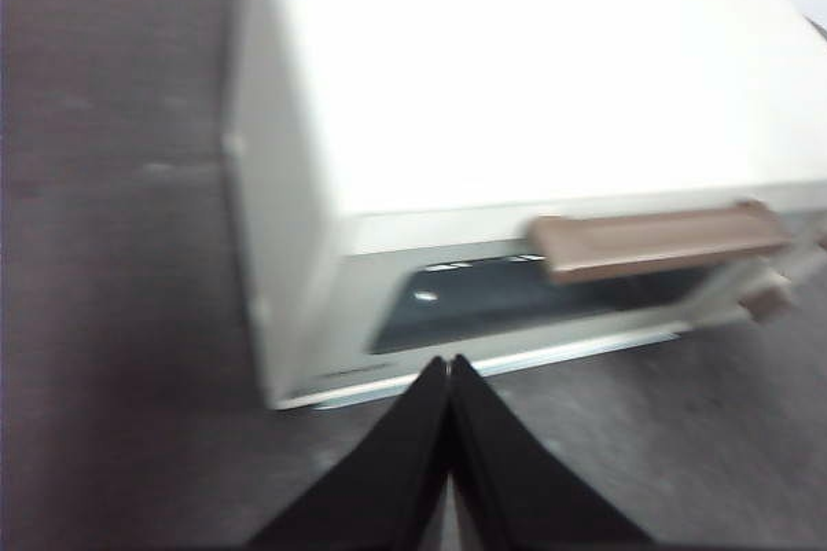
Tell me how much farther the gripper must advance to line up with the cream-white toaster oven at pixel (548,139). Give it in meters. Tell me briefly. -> About 0.151 m, forward only.
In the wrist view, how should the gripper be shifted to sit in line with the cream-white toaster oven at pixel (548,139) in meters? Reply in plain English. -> 0.040 m to the right and 0.012 m up to line up with the cream-white toaster oven at pixel (548,139).
